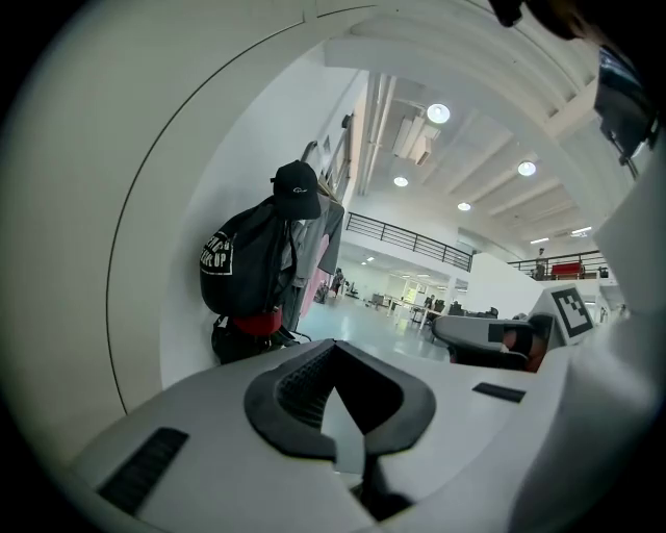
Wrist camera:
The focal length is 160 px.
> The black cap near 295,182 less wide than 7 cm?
No
